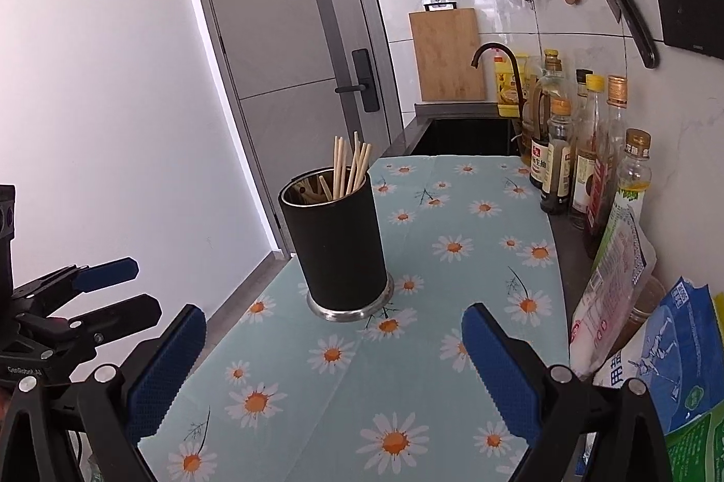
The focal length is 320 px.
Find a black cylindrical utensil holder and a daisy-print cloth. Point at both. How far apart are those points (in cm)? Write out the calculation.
Black cylindrical utensil holder: pixel (336, 237), depth ≈ 33.8 cm
Daisy-print cloth: pixel (310, 434), depth ≈ 26.1 cm
Difference in the image plane ≈ 19.2 cm
Depth difference = 33.8 − 26.1 = 7.7 cm
Total distance = √(difference in the image plane² + depth difference²) = √(19.2² + 7.7²) = 20.7 cm
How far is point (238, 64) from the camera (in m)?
1.479
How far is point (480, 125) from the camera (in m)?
1.048
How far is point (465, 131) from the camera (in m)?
1.083
